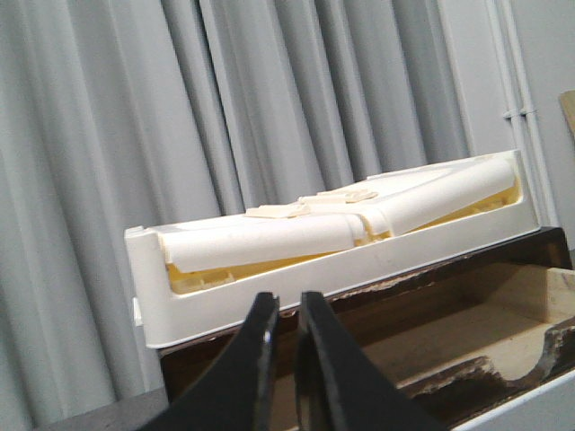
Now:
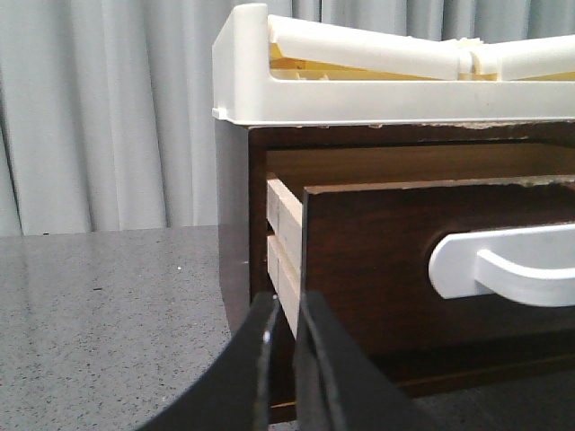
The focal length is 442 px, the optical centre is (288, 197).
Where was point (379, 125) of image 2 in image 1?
[292, 312]
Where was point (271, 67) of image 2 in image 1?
[174, 282]
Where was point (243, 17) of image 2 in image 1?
[136, 247]
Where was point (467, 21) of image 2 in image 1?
[368, 131]
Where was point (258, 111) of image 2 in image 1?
[167, 333]
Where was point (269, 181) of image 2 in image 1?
hidden
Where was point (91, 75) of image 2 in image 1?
[11, 262]
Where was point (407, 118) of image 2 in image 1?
hidden
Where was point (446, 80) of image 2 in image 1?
[344, 250]
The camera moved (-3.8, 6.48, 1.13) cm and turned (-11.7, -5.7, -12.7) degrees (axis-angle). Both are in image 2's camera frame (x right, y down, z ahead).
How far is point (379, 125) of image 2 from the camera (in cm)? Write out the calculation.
Same point in image 1: (292, 312)
Lens distortion: small
Without the rotation = (292, 312) rotated by (11.7, 5.7, 12.7) degrees = (320, 223)
Shift in y = 223 − 125 = 98 px
Pixels from centre = 223 − 197 = 26 px
Depth = (focal length × move down − pixels from centre × move ahead) ÷ shift = (442 × 6.48 − 26 × 1.13) ÷ 98 = (2864.16 − 29.38) ÷ 98 = 2834.78 ÷ 98 = 28.9 cm
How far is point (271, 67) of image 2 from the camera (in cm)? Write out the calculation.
Same point in image 1: (174, 282)
Lens distortion: small
Without the rotation = (174, 282) rotated by (11.7, 5.7, 12.7) degrees = (215, 169)
Shift in y = 169 − 67 = 102 px
Pixels from centre = 169 − 197 = -28 px
Depth = (focal length × move down − pixels from centre × move ahead) ÷ shift = (442 × 6.48 − (-28) × 1.13) ÷ 102 = (2864.16 − (-31.64)) ÷ 102 = 2895.8 ÷ 102 = 28.4 cm
